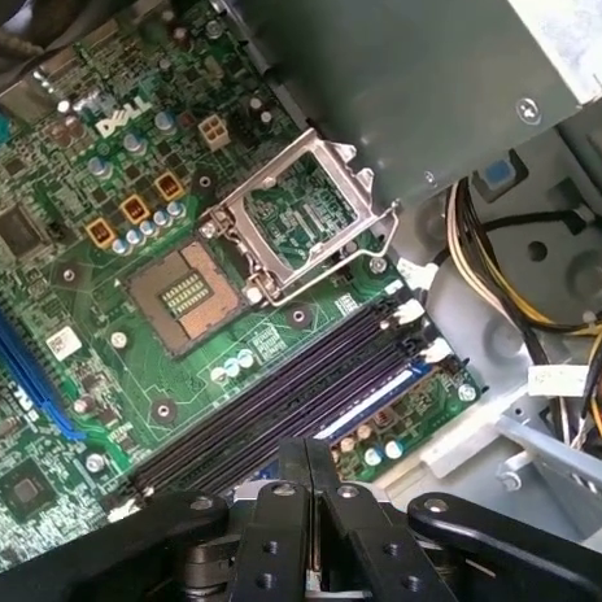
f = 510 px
- Does the chip socket @ 183,293 measure less than 0.05 m from side to side?
= Yes.
